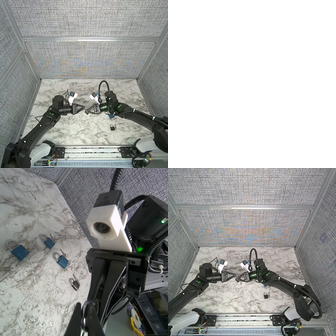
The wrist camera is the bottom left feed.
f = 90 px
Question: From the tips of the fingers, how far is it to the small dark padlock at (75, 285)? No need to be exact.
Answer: Estimated at 33 centimetres.

